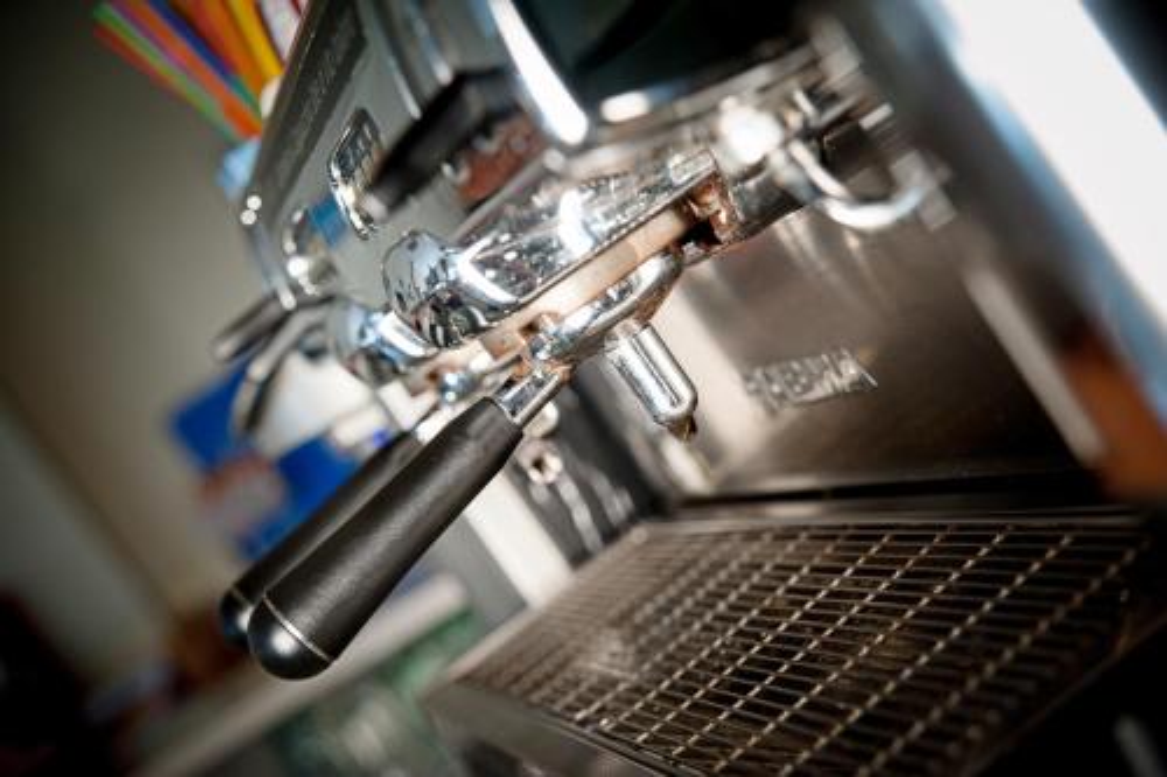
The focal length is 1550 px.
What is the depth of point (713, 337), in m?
0.694
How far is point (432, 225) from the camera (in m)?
0.530
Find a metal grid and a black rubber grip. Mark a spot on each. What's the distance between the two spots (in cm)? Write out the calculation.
Metal grid: pixel (822, 642), depth ≈ 57.5 cm
Black rubber grip: pixel (376, 547), depth ≈ 51.2 cm
Offset across the image ≈ 16.3 cm
Depth offset = 57.5 - 51.2 = 6.3 cm
Straight-line distance = √(offset across the image² + depth offset²) = √(16.3² + 6.3²) = 17.5 cm
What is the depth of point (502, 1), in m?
0.434
